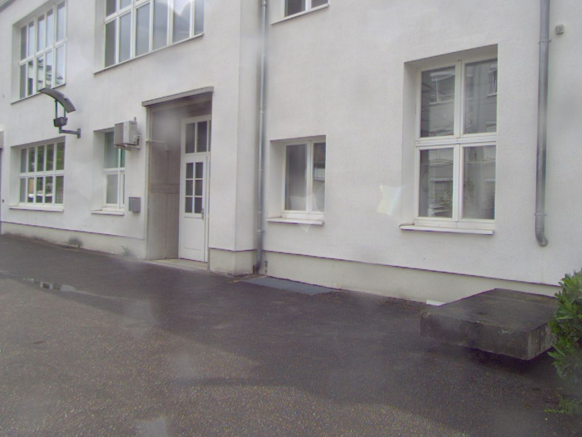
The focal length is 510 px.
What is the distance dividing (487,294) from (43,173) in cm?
1443

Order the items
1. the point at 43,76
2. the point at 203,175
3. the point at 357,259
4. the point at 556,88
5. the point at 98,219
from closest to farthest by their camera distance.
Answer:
the point at 556,88 → the point at 357,259 → the point at 203,175 → the point at 98,219 → the point at 43,76

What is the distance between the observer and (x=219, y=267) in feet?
32.5

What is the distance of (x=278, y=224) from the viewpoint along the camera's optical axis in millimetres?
9565

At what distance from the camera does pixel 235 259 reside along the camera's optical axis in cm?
973

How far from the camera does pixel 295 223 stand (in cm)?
931

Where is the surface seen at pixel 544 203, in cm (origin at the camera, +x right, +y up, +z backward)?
(307, 19, -661)

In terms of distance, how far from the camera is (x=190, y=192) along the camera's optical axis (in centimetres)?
1178

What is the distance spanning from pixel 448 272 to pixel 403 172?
1599 mm

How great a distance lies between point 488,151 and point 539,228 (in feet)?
4.08

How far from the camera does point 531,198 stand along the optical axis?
6681 mm

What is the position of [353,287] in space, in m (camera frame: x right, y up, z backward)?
(0.98, -1.06, -8.51)

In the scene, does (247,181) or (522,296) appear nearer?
(522,296)

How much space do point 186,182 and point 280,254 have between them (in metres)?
3.82

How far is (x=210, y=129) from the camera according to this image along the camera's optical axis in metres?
9.91

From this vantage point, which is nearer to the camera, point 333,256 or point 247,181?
point 333,256

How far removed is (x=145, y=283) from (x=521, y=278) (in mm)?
8105

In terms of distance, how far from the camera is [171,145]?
39.4 ft

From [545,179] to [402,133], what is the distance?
2.13 metres

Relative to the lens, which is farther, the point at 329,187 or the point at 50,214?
the point at 50,214

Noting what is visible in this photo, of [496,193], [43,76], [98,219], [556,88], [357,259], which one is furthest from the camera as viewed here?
[43,76]

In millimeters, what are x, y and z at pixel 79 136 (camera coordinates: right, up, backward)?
(-5888, 2169, -13723)

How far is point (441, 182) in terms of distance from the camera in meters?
9.54
